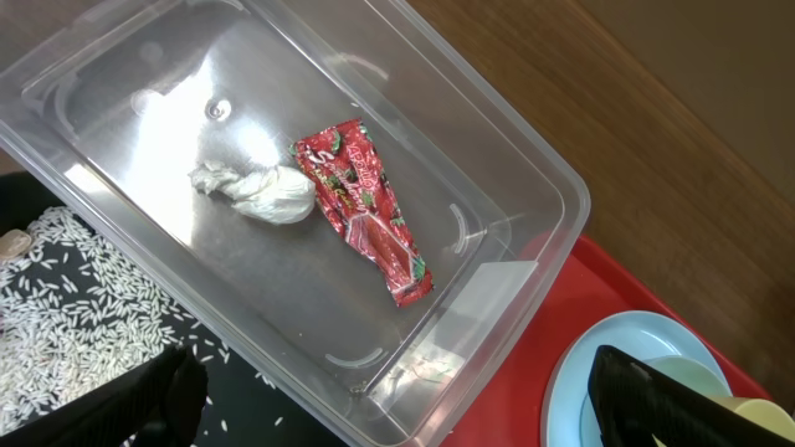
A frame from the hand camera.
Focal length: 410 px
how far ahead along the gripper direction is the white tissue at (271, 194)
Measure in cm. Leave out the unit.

15.7

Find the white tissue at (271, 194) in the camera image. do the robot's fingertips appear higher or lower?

lower

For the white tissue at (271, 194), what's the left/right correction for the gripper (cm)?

left 7.7

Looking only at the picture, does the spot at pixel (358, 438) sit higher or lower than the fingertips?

lower

